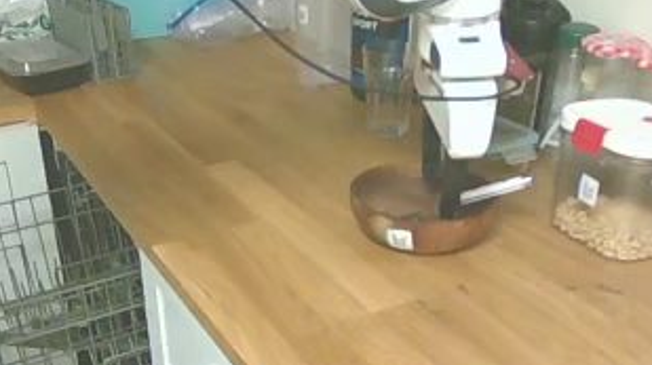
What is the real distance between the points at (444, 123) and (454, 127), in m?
0.038
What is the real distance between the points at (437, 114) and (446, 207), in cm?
10.5
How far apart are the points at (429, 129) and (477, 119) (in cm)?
15.6
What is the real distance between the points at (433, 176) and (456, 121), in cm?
19.1
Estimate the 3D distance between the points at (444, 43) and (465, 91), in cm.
5.2
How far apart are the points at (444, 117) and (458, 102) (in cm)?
4.6
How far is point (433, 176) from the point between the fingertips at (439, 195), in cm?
4.0
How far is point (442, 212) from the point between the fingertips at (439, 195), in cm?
4.9
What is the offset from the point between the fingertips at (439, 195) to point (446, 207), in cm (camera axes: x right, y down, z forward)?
-0.1, 1.8, -4.7
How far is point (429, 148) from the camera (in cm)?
95.4
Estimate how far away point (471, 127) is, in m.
0.790
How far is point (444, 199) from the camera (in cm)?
88.7
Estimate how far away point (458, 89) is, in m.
0.780
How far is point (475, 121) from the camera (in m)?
0.788
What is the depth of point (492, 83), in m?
0.783
